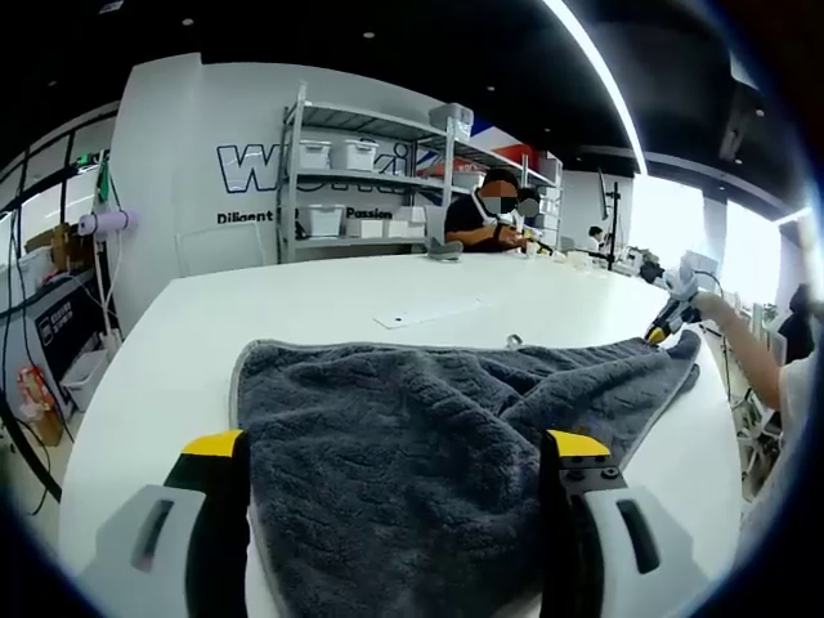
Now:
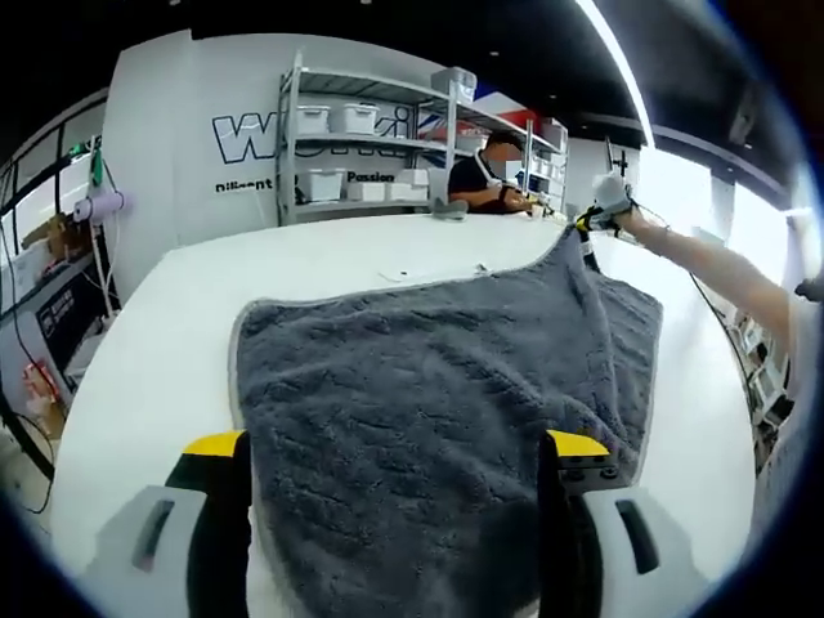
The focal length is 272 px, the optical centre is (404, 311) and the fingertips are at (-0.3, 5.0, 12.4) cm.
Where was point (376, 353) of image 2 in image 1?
[364, 399]
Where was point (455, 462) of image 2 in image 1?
[426, 497]
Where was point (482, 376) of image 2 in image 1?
[459, 422]
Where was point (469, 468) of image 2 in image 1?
[438, 500]
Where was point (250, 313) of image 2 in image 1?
[252, 353]
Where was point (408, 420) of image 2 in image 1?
[388, 459]
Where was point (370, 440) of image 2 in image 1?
[353, 476]
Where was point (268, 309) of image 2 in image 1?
[269, 351]
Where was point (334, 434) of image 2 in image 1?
[322, 469]
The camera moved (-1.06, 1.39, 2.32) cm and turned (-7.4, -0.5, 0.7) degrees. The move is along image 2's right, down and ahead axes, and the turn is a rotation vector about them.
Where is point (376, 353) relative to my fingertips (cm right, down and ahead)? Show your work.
Same point in image 1: (364, 399)
Lens distortion: small
With the camera's turn undone = (364, 399) rotated by (7.4, 0.5, -0.7) degrees = (369, 362)
Parallax in y = 362 − 353 = 9 px, too small to triangulate
Depth ≈ 21.7 cm
Right of the camera = (x − centre x) × depth / focal length = (376 − 404) × 21.7 / 272 = -2.2 cm
Down from the camera = (y − centre y) × depth / focal length = (353 − 311) × 21.7 / 272 = 3.4 cm
From the fingertips = (right, down, depth) − fingertips = (-2.2, 3.4, 21.7) − (-0.3, 5.0, 12.4) = (-1.9, -1.6, 9.3) cm
Between the fingers? no
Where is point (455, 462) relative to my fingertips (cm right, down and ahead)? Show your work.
Same point in image 1: (426, 497)
Lens distortion: large, but it mostly cancels out here
With the camera's turn undone = (426, 497) rotated by (7.4, 0.5, -0.7) degrees = (429, 449)
Parallax in x = 429 − 455 = -26 px
Pixels from centre = 429 − 404 = 25 px
Depth = (focal length × move right − pixels from centre × move ahead) / parallax = (272 × (-1.06) − 25 × 2.32) / (-26) = (-288.32 − 58) / (-26) = -346.32 / (-26) = 13.3 cm
Right of the camera ≈ 2.8 cm
Down from the camera ≈ 8.5 cm
From the fingertips = (right, down, depth) − fingertips = (2.8, 8.5, 13.3) − (-0.3, 5.0, 12.4) = (3.1, 3.5, 0.9) cm
Between the fingers? no
